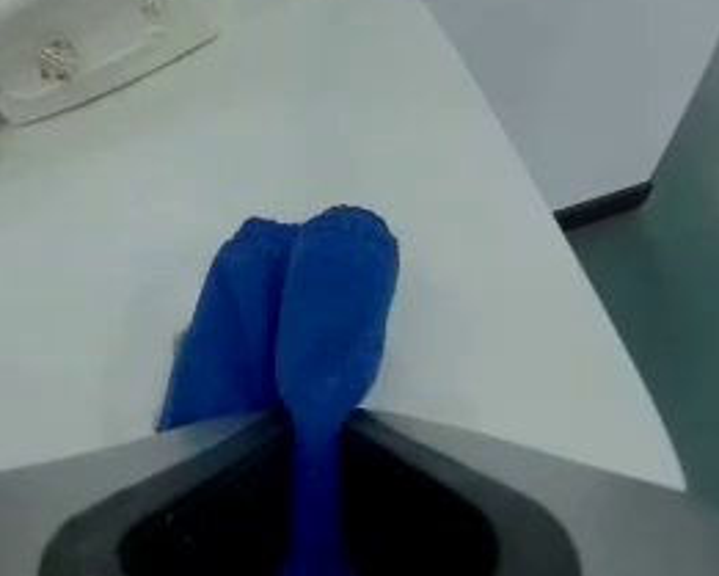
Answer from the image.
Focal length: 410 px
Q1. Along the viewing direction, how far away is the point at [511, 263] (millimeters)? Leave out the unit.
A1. 148

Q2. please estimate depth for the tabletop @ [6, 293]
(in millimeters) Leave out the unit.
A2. 182

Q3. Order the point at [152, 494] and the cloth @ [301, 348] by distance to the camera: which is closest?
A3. point at [152, 494]

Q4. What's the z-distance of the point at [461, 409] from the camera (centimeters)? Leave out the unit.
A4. 13

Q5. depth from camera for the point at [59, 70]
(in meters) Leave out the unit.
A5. 0.19

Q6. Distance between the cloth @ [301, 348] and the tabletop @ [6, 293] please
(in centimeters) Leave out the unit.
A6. 19

